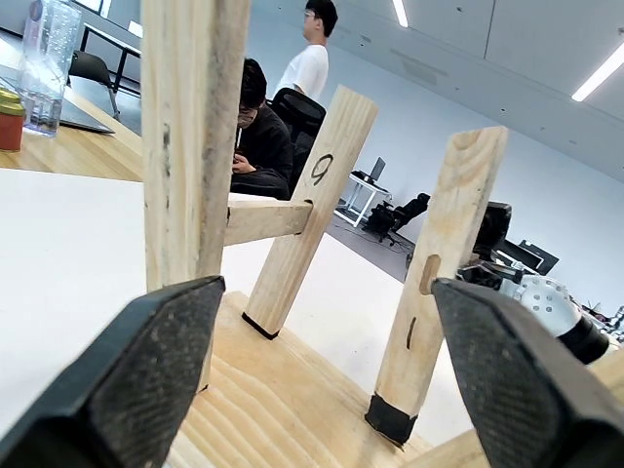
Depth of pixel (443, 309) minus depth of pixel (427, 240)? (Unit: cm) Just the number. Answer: -12.8
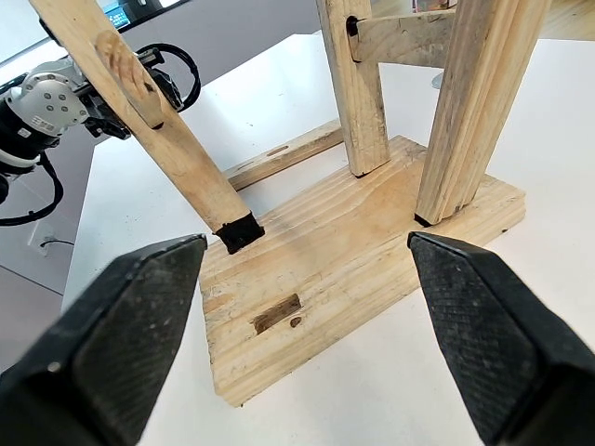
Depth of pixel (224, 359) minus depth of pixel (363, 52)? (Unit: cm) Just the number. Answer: -2.9
